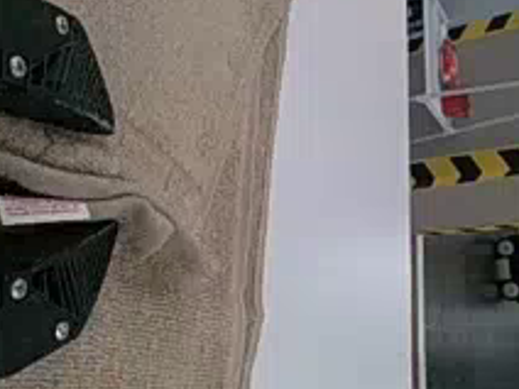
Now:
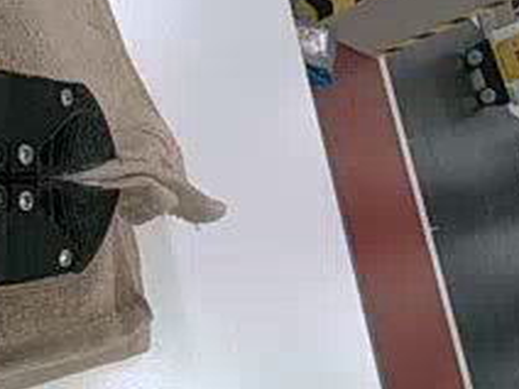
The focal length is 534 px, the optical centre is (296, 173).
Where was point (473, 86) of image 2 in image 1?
[497, 275]
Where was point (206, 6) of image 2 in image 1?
out of view
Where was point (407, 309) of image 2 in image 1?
out of view
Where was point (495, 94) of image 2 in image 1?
out of view
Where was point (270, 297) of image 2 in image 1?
out of view
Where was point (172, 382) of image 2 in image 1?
out of view
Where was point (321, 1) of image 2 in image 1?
hidden
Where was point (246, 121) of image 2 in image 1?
out of view
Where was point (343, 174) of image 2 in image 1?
hidden
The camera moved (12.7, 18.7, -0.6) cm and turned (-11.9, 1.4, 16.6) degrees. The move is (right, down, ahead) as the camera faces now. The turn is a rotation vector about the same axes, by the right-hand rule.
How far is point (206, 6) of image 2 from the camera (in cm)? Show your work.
Match in image 1: out of view, so can't triangulate
Estimated depth ~ 39.5 cm
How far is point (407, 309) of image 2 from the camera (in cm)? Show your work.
Match in image 1: out of view, so can't triangulate
Estimated depth ~ 262.3 cm
